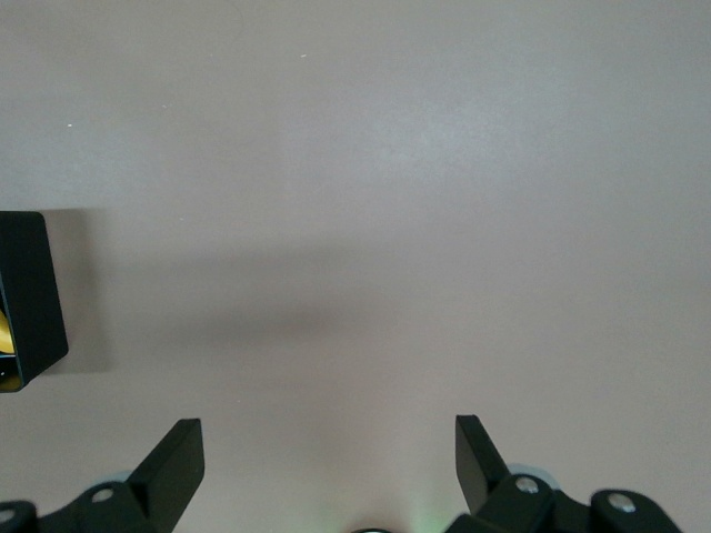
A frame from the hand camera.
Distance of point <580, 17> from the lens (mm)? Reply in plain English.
Measured from the camera, point <580, 17> is 548 mm away.
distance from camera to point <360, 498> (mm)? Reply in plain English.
From where the picture was taken, point <360, 498> is about 700 mm away.
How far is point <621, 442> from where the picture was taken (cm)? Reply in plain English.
The camera is separated from point <621, 442> by 66.1 cm.
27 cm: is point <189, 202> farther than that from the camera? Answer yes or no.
yes
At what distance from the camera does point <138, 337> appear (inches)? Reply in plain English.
Point <138, 337> appears at a camera distance of 26.0 in.
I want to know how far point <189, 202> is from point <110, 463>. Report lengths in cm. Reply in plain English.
The real-world distance between point <189, 202> and point <110, 463> is approximately 46.1 cm.
